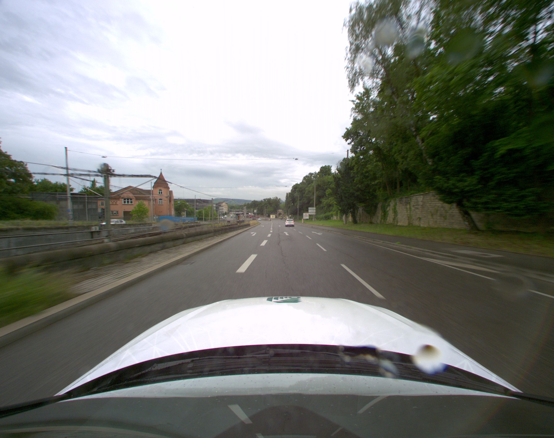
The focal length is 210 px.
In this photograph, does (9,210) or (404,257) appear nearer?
(404,257)

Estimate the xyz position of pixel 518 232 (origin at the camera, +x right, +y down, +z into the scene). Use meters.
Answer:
(12.43, 0.74, 10.86)

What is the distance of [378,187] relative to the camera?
112 feet

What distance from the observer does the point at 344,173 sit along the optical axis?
30.6 m

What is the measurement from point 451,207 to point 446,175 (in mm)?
5534

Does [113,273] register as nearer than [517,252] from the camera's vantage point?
Yes

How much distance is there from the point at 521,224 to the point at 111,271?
19.0 m

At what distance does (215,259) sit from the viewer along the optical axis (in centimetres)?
777

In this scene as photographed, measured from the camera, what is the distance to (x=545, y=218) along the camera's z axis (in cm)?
1058

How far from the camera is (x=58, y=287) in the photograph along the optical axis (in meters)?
3.63

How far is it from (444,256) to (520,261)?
74.2 inches

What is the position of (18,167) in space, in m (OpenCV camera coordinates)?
(-50.65, -9.56, 40.00)

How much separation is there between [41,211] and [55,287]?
5046cm

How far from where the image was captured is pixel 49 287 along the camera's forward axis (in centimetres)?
350

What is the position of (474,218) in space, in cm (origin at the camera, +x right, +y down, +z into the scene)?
(1333, 7, 1427)

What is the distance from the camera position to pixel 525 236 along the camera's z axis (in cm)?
977

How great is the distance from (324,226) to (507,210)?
21.8m

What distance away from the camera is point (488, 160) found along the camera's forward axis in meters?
9.86

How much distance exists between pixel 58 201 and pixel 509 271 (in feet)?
220

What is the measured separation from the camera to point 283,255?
8.57 meters

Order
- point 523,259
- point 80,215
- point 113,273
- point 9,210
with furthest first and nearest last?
point 80,215, point 9,210, point 523,259, point 113,273

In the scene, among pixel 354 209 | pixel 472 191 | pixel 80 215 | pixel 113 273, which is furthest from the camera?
pixel 80 215

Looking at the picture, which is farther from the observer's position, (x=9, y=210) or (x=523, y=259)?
(x=9, y=210)
